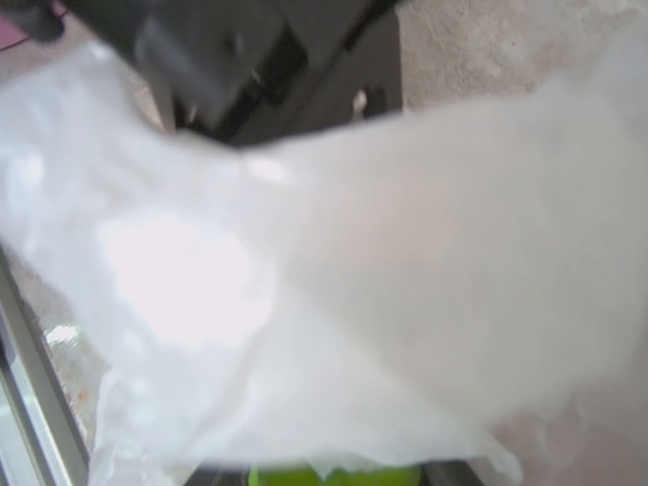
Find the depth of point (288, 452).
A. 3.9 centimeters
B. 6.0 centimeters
B.
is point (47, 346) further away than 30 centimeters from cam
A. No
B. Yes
A.
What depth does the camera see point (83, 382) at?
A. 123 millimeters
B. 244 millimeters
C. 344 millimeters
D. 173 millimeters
D.
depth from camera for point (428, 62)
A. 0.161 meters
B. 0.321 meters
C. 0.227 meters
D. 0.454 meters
A.
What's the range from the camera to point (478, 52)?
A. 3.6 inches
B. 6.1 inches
B.
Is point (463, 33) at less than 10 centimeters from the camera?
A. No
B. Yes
A.
